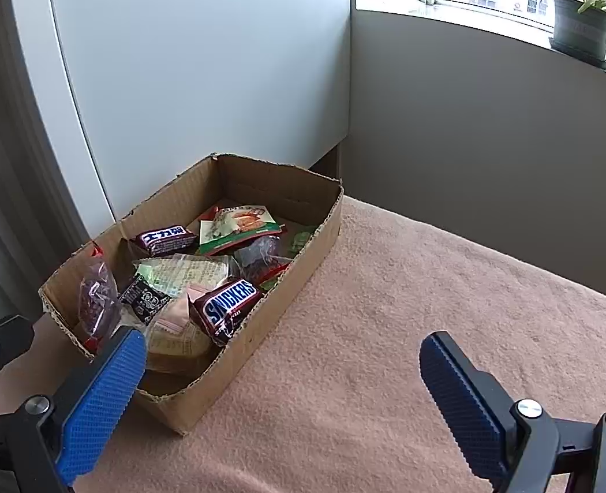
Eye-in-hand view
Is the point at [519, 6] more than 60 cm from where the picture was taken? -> Yes.
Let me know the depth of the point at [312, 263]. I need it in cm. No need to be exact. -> Roughly 31 cm.
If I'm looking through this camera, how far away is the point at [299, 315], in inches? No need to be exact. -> Roughly 12 in.
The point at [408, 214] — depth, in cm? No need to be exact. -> Roughly 88 cm.
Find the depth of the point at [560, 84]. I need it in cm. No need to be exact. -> Roughly 50 cm.
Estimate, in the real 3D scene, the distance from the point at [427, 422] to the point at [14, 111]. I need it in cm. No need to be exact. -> Roughly 51 cm.
